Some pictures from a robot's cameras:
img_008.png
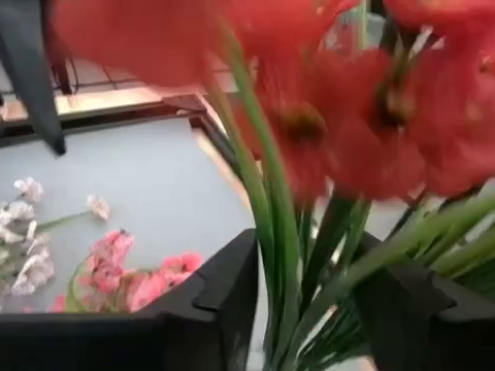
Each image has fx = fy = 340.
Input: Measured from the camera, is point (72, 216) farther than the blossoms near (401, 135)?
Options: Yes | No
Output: Yes
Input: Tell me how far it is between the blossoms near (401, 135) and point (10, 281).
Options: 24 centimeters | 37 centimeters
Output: 37 centimeters
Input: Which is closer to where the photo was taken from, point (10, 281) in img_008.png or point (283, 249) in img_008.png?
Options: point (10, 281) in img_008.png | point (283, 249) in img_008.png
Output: point (283, 249) in img_008.png
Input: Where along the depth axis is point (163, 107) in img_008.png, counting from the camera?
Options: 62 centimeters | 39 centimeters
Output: 62 centimeters
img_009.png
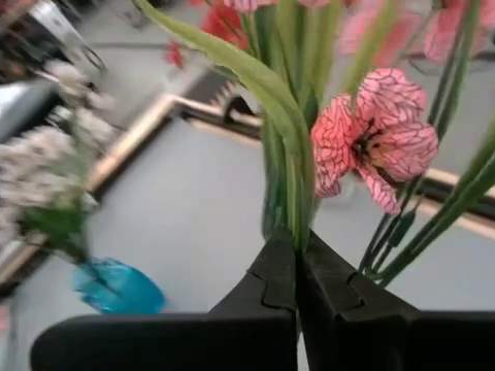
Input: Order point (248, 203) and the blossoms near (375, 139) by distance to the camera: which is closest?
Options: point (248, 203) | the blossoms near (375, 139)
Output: the blossoms near (375, 139)
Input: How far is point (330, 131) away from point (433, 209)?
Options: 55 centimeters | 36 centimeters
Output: 36 centimeters
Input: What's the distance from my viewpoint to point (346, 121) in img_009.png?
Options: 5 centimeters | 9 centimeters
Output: 9 centimeters
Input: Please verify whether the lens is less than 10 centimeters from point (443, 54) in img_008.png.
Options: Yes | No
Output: Yes
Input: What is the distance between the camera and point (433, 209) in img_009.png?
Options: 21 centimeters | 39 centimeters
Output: 39 centimeters
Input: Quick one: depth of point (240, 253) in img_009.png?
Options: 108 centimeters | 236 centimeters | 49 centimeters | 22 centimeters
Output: 49 centimeters
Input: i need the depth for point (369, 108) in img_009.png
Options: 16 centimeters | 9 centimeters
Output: 9 centimeters
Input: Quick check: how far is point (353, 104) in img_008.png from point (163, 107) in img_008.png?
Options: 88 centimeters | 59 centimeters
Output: 59 centimeters
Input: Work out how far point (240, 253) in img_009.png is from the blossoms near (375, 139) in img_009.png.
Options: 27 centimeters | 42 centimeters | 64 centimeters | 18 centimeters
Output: 42 centimeters
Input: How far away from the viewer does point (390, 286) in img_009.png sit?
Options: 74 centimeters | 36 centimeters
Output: 36 centimeters
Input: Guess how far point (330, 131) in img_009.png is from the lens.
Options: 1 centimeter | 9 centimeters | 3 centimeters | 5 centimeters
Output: 9 centimeters
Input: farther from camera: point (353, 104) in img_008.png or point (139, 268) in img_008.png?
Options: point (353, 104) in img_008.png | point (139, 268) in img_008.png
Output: point (139, 268) in img_008.png
